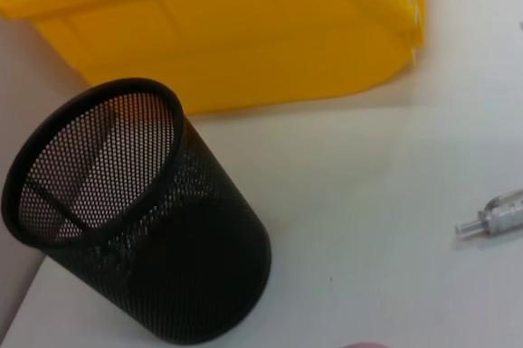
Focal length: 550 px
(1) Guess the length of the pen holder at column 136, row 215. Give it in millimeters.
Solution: 130 mm
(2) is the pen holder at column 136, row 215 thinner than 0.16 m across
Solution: Yes
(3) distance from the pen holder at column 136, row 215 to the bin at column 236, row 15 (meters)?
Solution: 0.132 m
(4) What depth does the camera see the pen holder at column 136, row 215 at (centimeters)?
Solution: 19.8 cm
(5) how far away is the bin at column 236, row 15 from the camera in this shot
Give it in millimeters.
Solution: 287 mm
